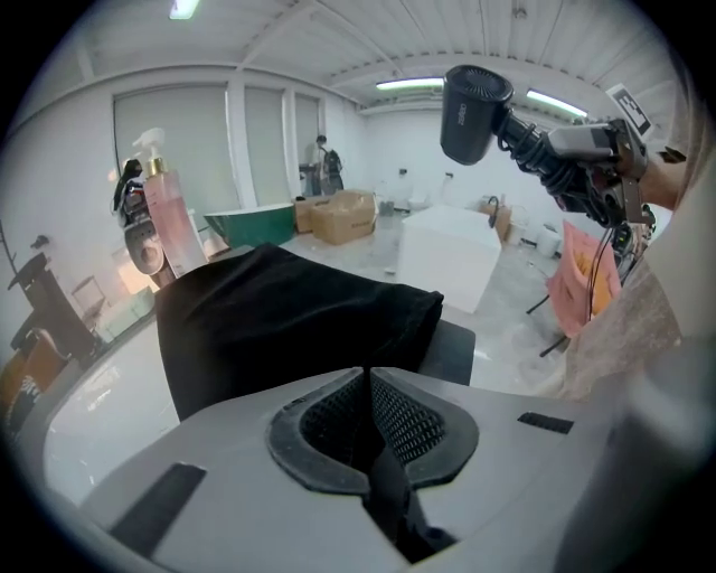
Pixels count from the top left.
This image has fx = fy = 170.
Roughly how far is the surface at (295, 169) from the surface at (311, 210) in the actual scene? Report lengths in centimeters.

112.4

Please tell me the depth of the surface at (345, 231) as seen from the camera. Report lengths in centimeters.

229.0

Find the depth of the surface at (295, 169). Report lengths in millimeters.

2633

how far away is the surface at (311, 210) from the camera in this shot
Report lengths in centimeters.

238.7

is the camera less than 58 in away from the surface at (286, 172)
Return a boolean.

false

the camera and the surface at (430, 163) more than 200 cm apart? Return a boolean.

true

